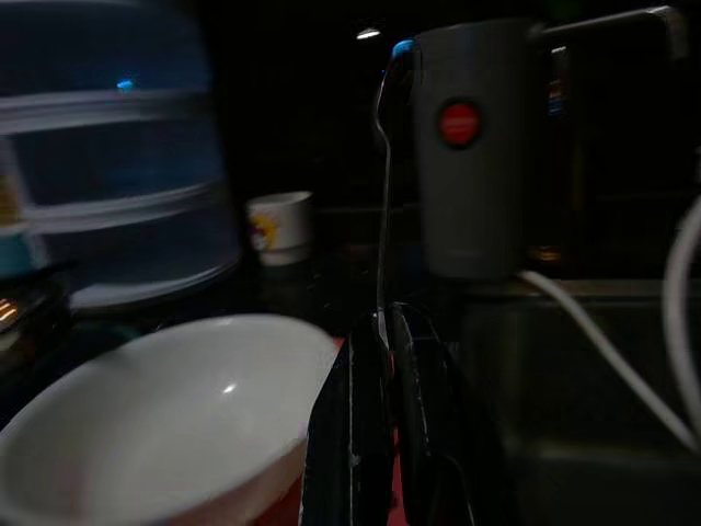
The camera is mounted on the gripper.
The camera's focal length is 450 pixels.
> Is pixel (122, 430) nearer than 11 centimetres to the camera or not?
nope
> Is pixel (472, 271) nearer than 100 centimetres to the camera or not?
yep
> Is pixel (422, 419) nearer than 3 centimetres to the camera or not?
nope
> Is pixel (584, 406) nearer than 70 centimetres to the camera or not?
yep
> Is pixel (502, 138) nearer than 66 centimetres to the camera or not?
yep
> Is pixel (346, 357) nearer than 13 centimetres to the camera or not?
yep
